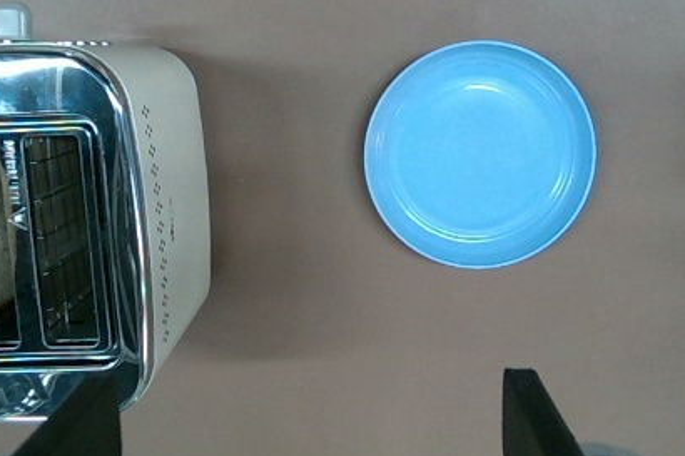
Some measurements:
> Once the photo is flipped top to bottom, which side of the frame holds the blue plate at pixel 478,136, left or right?
right
> Sweeping sideways from the photo's centre, which direction gets you to the edge without ever passing the toaster, right or left?
right
> Is it false that the toaster sits left of the photo's centre?
no
> Which side of the blue plate at pixel 478,136 would you tap to send it away from the middle of the picture, right or left?
left
